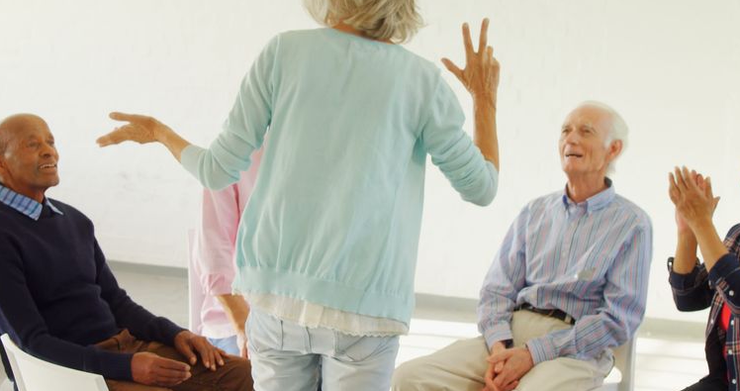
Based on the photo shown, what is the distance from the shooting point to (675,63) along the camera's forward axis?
16.1ft

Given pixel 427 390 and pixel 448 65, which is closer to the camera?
pixel 448 65

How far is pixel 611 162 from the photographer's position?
9.59 ft

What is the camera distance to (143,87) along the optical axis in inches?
232

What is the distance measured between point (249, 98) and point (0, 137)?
1011 mm

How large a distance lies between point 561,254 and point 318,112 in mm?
1213

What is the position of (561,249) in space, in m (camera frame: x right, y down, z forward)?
(0.53, 0.15, 2.79)

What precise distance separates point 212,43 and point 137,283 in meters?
1.46

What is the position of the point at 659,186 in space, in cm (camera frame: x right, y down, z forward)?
(144, -4, 501)

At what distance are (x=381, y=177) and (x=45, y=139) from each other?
118 centimetres

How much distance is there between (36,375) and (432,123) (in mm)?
819

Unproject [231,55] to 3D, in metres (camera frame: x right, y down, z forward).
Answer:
(-0.78, -0.79, 5.69)

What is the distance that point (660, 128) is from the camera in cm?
496

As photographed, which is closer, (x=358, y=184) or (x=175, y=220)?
(x=358, y=184)

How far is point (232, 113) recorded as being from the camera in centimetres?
189

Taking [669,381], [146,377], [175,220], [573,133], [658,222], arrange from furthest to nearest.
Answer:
[175,220]
[658,222]
[669,381]
[573,133]
[146,377]

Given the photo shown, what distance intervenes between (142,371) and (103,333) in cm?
26

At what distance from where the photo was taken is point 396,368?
2.83 m

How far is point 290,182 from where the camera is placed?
5.91 ft

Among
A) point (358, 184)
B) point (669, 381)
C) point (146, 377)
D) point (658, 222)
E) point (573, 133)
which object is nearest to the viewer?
point (358, 184)

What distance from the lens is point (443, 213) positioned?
543 centimetres

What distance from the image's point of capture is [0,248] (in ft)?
7.74

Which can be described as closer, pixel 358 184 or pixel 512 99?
pixel 358 184
